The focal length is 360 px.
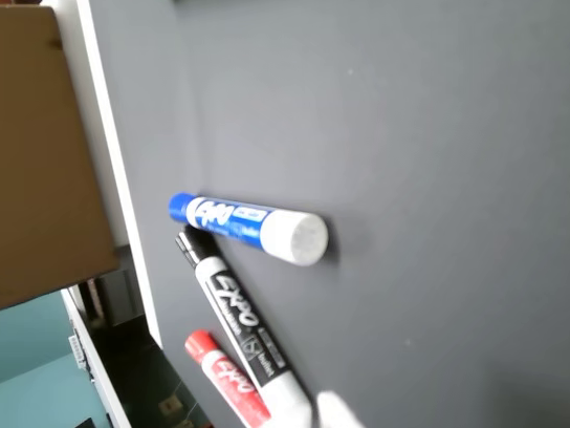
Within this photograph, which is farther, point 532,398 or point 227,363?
point 227,363

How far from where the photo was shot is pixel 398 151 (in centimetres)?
10.0

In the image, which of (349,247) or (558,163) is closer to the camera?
(558,163)

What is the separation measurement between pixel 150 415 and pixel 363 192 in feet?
8.72

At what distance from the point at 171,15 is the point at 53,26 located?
48.8 centimetres

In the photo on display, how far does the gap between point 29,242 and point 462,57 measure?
2.212 feet

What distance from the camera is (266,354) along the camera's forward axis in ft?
0.60

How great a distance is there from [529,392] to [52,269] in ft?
2.26

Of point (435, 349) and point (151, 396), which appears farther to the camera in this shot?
point (151, 396)

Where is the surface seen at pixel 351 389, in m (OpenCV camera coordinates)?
(0.027, 0.072, 0.147)

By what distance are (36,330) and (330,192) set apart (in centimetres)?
318.9

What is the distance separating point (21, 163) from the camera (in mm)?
554

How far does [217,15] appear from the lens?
15.3 cm

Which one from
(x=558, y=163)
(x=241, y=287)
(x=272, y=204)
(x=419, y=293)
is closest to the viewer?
(x=558, y=163)

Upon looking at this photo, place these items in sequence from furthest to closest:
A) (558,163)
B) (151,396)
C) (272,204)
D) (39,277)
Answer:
1. (151,396)
2. (39,277)
3. (272,204)
4. (558,163)

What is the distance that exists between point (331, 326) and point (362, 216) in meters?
0.05

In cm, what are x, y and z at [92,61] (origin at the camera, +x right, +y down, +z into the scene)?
(-17.7, -14.0, 34.2)

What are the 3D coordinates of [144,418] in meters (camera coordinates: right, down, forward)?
(-0.882, 1.277, 2.266)

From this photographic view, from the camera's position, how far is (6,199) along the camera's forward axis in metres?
0.55

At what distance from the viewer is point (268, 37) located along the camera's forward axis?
5.14 inches

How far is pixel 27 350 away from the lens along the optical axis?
102.77 inches

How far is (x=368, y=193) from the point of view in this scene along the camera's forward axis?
11.3 centimetres

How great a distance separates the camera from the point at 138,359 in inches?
104.59
